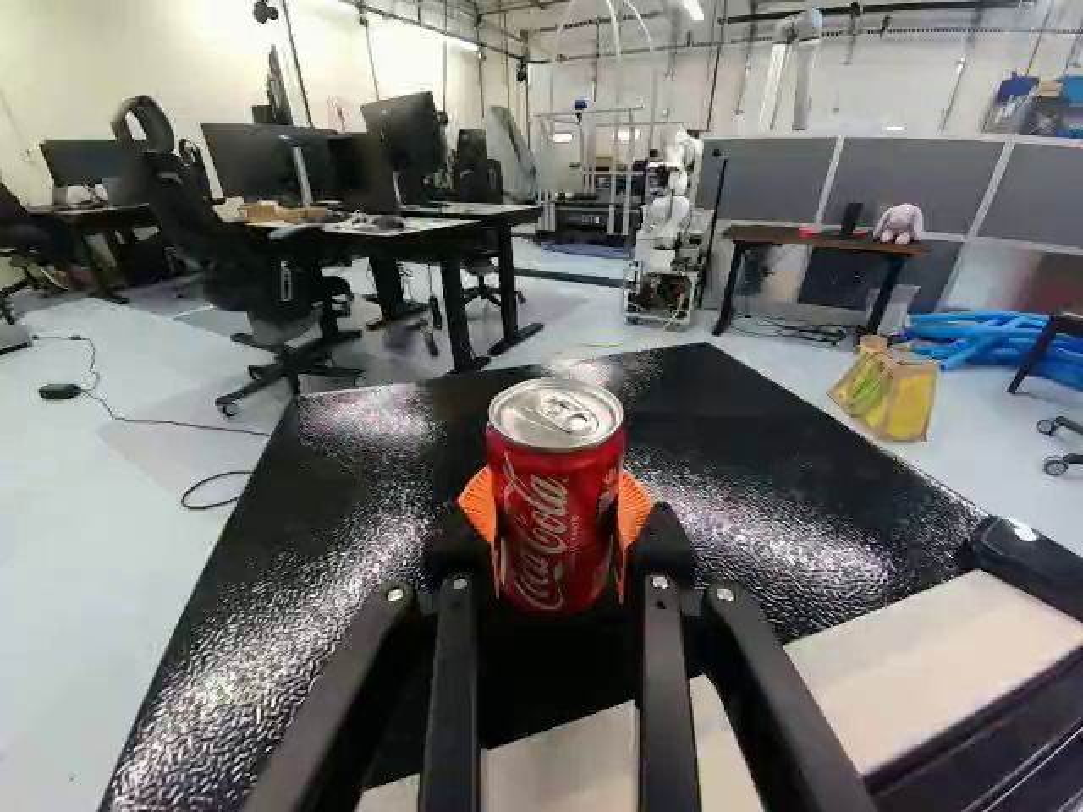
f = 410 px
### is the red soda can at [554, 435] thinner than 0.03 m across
No.

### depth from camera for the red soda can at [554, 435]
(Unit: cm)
Maybe 14.7 cm.

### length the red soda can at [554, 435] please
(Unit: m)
Around 0.102 m, longest side.

